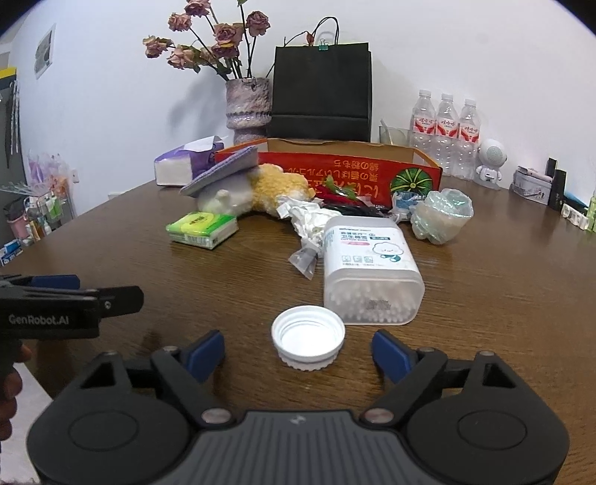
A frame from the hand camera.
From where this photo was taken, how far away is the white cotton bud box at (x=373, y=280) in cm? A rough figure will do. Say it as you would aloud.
sixteen centimetres
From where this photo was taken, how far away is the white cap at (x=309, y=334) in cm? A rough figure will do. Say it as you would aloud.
fifteen centimetres
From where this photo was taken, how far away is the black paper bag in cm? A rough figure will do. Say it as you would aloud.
fifty-eight centimetres
